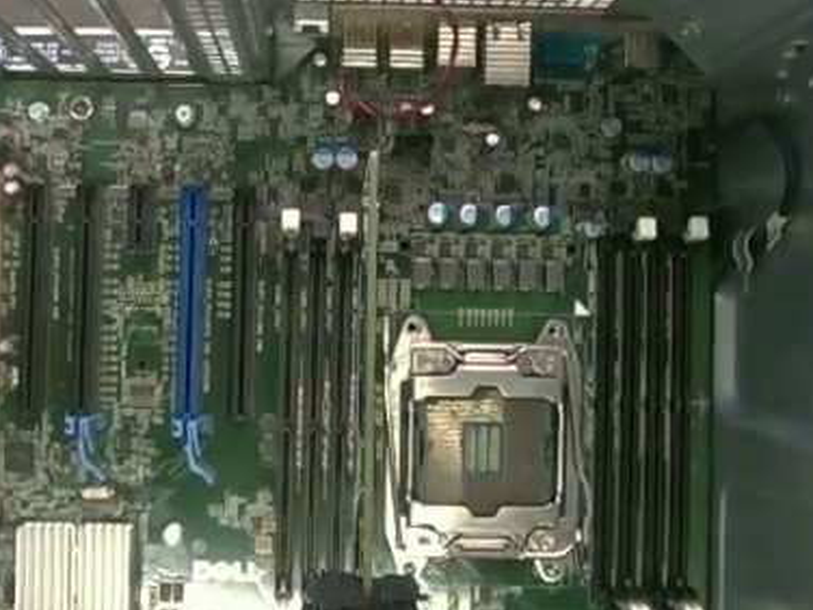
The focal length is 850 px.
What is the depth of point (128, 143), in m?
0.339
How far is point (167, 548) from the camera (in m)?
0.334
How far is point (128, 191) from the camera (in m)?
0.336
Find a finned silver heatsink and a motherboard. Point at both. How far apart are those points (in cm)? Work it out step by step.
Finned silver heatsink: at (72, 565), depth ≈ 32.6 cm
Motherboard: at (254, 340), depth ≈ 33.5 cm
Offset across the image ≈ 11.0 cm
Depth offset = 33.5 − 32.6 = 0.9 cm
Total distance = √(offset across the image² + depth offset²) = √(11.0² + 0.9²) = 11.0 cm
